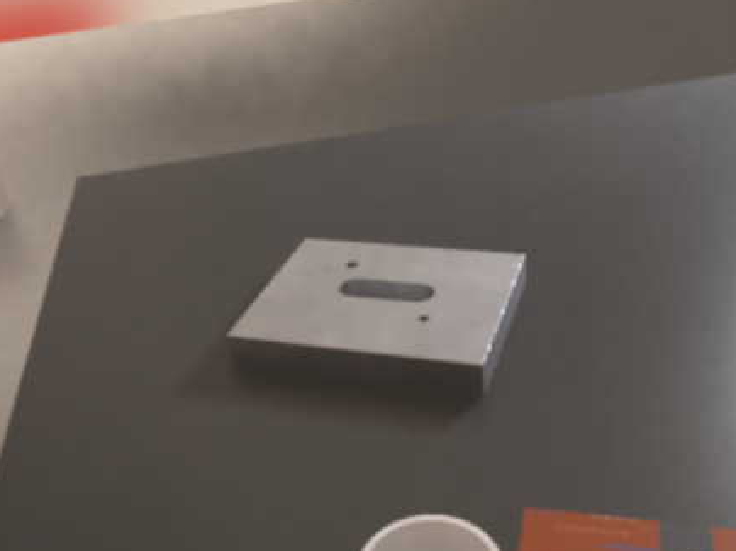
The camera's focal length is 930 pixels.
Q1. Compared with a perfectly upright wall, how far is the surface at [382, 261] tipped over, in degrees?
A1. 90 degrees

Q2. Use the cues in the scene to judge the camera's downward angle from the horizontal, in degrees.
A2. 29 degrees

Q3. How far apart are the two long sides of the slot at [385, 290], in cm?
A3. 1.9 centimeters

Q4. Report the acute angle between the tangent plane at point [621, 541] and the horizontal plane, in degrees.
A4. 0 degrees

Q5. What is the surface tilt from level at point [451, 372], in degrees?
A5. 90 degrees

